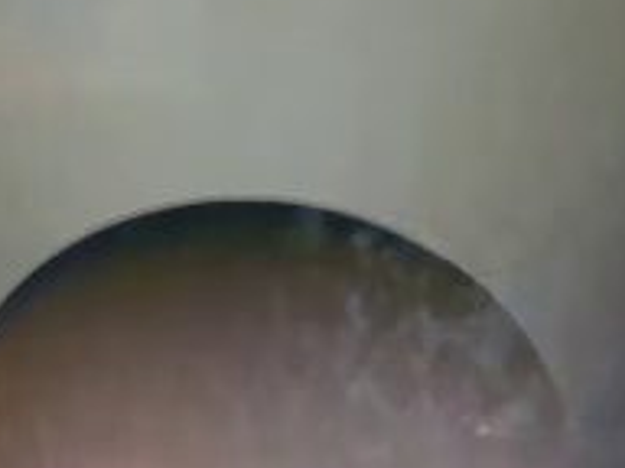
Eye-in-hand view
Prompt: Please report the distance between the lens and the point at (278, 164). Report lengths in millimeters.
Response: 77 millimeters

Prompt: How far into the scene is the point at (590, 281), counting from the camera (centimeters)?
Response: 8.0 centimeters

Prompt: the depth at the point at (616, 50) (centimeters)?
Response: 7.3 centimeters

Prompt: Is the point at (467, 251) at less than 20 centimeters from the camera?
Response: Yes

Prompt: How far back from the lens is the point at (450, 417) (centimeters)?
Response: 8.4 centimeters

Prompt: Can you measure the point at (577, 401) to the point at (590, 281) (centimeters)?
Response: 1.0 centimeters

